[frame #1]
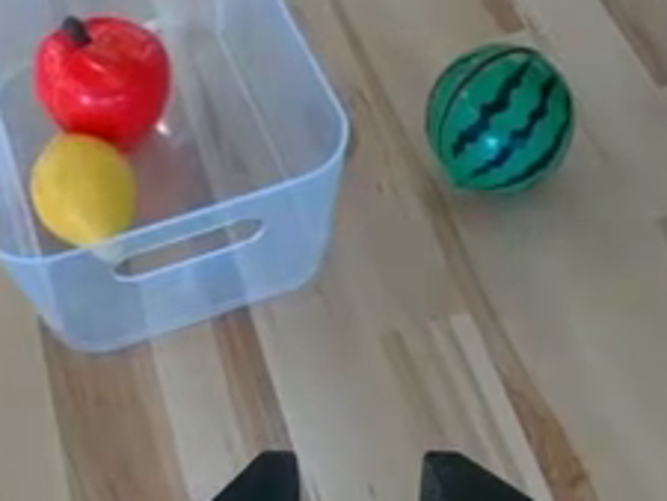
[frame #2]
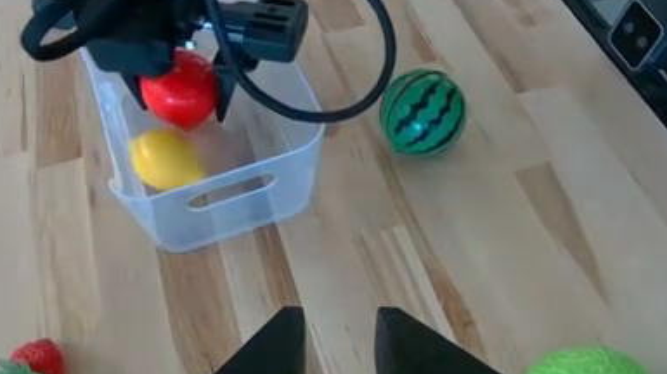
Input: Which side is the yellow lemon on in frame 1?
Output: Left.
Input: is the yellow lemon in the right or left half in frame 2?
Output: Left.
